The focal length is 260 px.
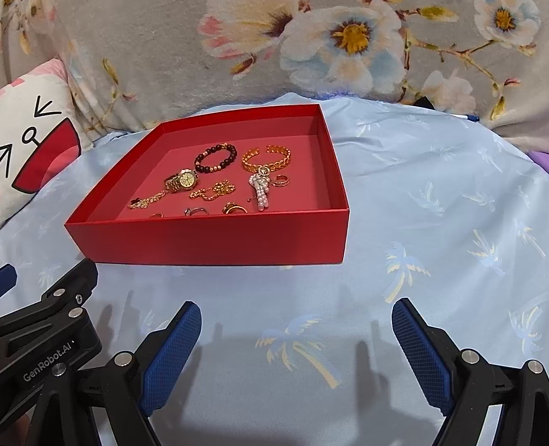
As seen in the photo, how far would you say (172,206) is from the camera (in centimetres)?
26.1

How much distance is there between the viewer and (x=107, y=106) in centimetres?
46.5

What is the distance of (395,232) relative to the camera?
20.3cm

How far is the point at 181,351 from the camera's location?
86 millimetres

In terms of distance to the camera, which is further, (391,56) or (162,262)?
(391,56)

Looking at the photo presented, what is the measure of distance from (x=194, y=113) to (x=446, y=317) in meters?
0.538

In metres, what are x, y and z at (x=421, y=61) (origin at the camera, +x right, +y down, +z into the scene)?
(0.257, -0.299, 0.348)

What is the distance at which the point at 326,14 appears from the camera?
318 millimetres

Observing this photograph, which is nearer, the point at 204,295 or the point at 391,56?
the point at 204,295

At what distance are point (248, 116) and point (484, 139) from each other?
1.234ft

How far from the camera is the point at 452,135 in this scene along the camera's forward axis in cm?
30.5

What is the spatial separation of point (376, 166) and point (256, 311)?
21.8cm

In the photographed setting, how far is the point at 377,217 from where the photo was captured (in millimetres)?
218

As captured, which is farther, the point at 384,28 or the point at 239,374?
the point at 384,28

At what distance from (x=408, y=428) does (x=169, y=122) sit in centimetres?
43.4

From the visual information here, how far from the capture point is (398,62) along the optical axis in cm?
36.4

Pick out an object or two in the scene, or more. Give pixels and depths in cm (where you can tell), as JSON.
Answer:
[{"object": "dark bead bracelet", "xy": [217, 159]}, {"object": "gold watch", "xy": [182, 181], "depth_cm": 27.6}, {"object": "gold chain bangle", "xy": [267, 159]}, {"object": "red open box", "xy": [213, 242], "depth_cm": 17.6}]

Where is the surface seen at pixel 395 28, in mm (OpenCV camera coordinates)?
(193, -334, 312)
